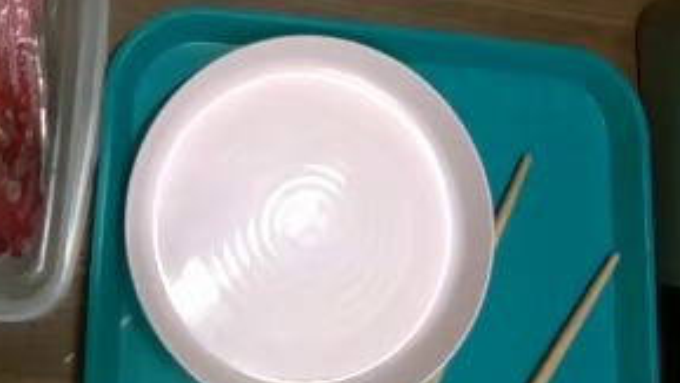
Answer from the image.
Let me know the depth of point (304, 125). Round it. about 15 in
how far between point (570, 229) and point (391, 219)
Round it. about 4 in
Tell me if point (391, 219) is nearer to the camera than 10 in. no
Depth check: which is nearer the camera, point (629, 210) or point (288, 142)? point (288, 142)
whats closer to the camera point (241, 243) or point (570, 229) point (241, 243)
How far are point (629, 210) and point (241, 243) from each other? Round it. about 9 in
